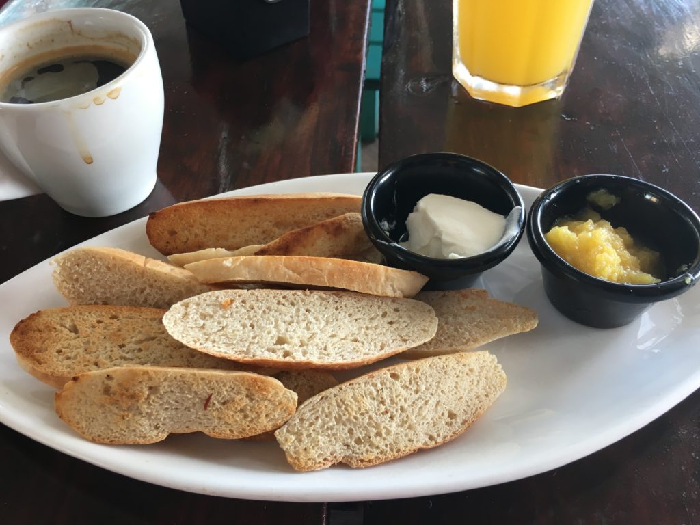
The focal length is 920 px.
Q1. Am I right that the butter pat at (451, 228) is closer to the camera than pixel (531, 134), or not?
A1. Yes

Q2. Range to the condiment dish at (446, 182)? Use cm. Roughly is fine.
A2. 41

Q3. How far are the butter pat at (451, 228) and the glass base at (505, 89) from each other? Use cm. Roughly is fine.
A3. 16

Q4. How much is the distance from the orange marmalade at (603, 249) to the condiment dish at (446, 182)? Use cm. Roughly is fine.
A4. 8

